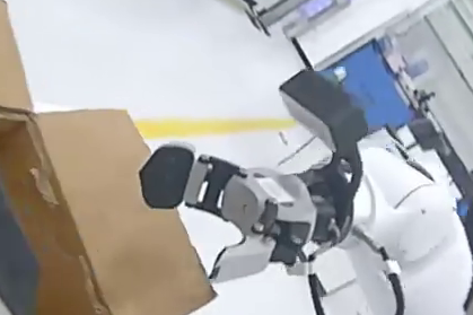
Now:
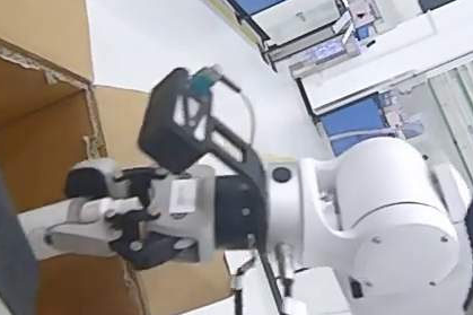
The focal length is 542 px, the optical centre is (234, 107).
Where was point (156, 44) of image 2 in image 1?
[139, 33]
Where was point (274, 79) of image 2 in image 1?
[269, 44]
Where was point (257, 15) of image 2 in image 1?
out of view
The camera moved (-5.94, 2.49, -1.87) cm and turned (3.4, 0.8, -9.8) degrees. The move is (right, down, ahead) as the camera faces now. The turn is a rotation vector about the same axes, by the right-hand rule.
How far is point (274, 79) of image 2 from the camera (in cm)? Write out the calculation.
Same point in image 1: (269, 44)
Lens distortion: small
Without the rotation = (269, 44) rotated by (-3.4, -0.8, 9.8) degrees = (269, 82)
Shift in x = 269 - 274 = -5 px, too small to triangulate
Depth ~ 556.6 cm
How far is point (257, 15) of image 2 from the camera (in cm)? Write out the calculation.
Same point in image 1: out of view, so can't triangulate
Depth ~ 507.1 cm
